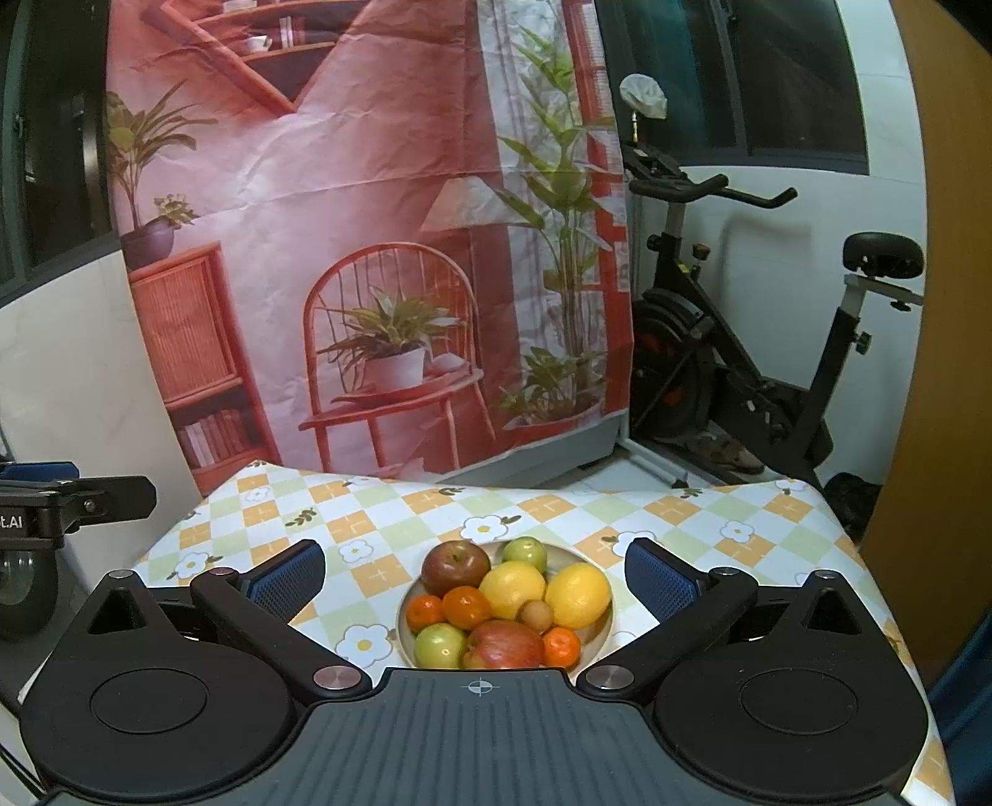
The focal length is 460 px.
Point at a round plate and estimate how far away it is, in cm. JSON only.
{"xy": [594, 636], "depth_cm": 36.8}
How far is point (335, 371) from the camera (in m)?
0.976
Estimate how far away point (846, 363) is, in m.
1.006
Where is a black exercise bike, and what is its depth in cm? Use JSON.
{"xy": [694, 371], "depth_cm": 124.1}
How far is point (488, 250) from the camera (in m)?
1.033
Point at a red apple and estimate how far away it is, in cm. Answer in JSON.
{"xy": [452, 563], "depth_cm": 41.1}
